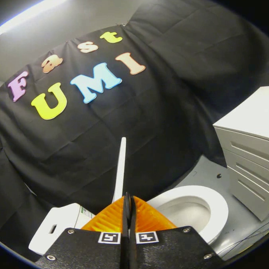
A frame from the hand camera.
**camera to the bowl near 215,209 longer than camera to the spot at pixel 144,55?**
no

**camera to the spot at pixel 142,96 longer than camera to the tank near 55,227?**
yes

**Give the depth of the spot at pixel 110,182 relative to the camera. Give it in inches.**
It's about 39.2 inches away.

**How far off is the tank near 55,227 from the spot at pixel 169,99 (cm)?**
Looks like 126.2 centimetres.

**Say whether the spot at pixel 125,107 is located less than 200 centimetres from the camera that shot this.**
yes

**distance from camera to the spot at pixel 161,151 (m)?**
1.089 metres, roughly.

